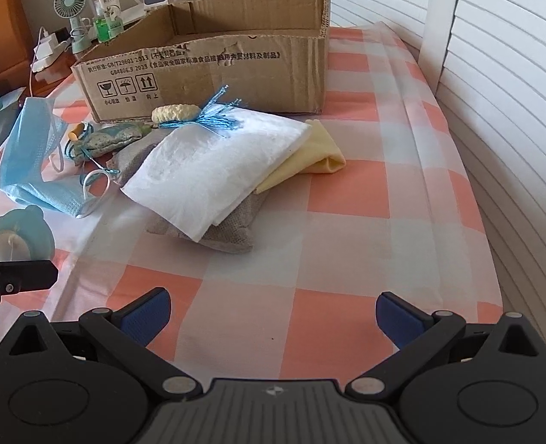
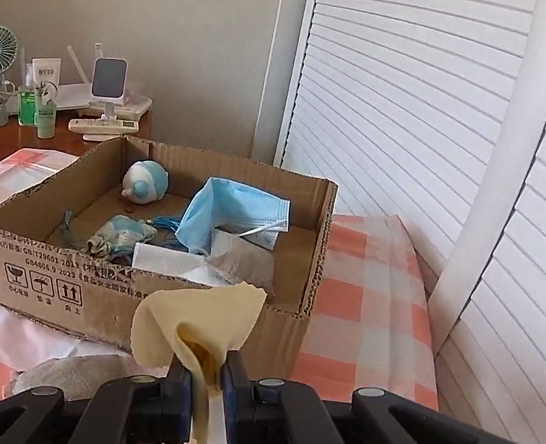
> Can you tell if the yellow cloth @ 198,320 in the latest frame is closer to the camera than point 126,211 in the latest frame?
Yes
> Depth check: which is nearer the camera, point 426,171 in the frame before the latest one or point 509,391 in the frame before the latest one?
Point 509,391 in the frame before the latest one
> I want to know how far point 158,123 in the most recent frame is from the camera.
About 1101 millimetres
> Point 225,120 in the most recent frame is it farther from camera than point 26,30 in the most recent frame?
Yes
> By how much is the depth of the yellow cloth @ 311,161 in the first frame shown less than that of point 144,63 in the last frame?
798 millimetres
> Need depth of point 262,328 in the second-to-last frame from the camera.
About 160 millimetres
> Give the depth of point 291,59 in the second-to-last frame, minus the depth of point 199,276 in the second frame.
-131 millimetres
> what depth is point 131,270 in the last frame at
About 273 millimetres
